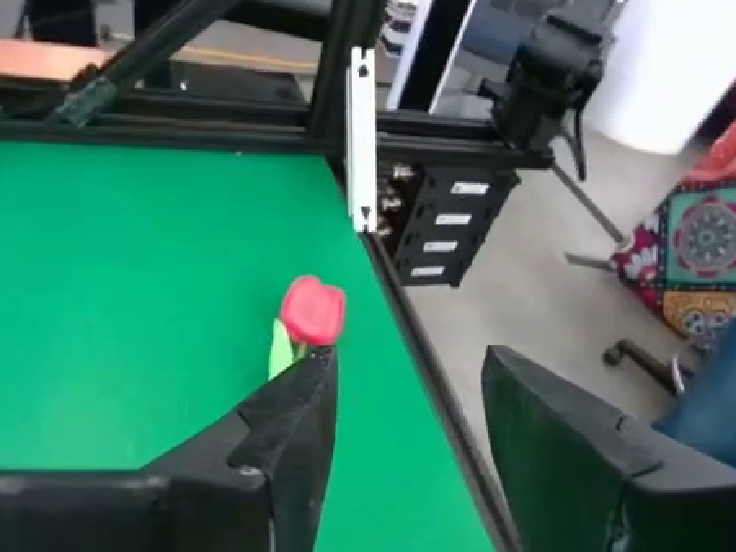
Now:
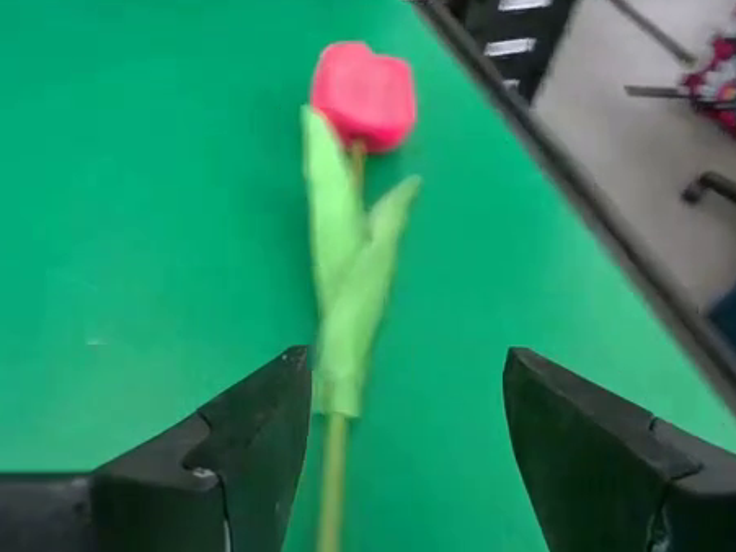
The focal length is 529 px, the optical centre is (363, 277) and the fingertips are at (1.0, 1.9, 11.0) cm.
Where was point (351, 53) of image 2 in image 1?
[309, 285]
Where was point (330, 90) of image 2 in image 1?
[291, 308]
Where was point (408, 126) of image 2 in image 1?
[335, 335]
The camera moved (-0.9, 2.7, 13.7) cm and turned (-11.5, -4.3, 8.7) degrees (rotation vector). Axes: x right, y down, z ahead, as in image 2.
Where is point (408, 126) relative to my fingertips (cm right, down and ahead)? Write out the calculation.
Same point in image 1: (335, 335)
Lens distortion: small
Corrected for the turn = (335, 335) rotated by (11.5, 4.3, -8.7) degrees = (376, 229)
Parallax in y = 229 - 126 = 103 px
Pixels from centre = 229 - 277 = -48 px
Depth = (focal length · move down - pixels from centre · move ahead) / parallax = (529 · 2.7 - (-48) · 13.7) / 103 = (1428.3 - (-657.6)) / 103 = 2085.9 / 103 = 20.3 cm
Right of the camera = (x - centre x) · depth / focal length = (408 - 363) · 20.3 / 529 = 1.7 cm
Down from the camera = (y - centre y) · depth / focal length = (126 - 277) · 20.3 / 529 = -5.8 cm
Offset = (right, down, depth) - fingertips = (1.7, -5.8, 20.3) - (1.0, 1.9, 11.0) = (0.7, -7.7, 9.3) cm
Is that point where the fingertips would close? no
